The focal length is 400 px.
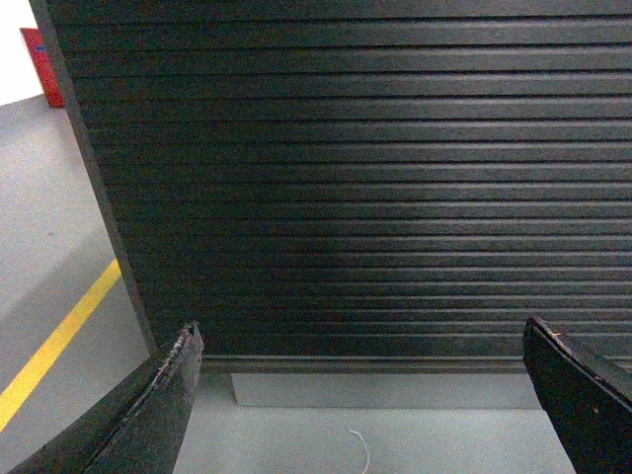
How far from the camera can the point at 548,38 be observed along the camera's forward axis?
363 mm

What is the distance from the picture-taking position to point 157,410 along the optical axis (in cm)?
7.7

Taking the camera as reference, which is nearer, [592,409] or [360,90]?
[592,409]

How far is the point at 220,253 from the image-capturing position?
1.613 feet

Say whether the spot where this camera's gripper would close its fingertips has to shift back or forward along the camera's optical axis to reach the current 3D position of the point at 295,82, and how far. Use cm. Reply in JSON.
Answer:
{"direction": "forward", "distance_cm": 28.3}

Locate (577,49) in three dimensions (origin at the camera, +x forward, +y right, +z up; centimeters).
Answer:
(36.7, 23.4, 18.2)

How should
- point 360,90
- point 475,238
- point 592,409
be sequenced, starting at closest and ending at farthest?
1. point 592,409
2. point 360,90
3. point 475,238

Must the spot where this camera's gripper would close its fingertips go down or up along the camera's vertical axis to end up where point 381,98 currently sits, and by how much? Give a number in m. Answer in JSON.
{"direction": "up", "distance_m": 0.167}

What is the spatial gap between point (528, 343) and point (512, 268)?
0.44 meters

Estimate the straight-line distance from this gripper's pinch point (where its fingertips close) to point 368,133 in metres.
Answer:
0.34

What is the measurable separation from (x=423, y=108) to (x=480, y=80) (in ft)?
0.19

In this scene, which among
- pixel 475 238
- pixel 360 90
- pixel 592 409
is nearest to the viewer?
pixel 592 409

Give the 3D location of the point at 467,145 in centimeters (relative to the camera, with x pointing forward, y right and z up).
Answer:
(41.4, 14.8, 10.3)

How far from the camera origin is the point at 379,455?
24.67 inches

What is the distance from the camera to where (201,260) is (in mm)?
498

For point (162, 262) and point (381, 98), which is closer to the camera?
point (381, 98)

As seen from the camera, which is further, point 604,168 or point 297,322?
point 297,322

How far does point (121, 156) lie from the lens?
0.43 meters

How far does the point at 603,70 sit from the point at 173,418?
464 mm

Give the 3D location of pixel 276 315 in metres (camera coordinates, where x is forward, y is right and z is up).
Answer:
(0.541, -0.068, -0.098)

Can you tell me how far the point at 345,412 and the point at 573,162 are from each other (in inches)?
20.56

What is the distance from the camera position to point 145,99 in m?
0.40

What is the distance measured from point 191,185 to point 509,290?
415 millimetres

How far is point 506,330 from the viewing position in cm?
54.5

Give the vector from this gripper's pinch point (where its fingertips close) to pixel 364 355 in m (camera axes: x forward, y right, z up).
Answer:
(0.471, 0.047, -0.140)

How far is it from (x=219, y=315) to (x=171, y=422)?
0.48 meters

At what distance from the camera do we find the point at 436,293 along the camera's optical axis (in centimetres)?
51.5
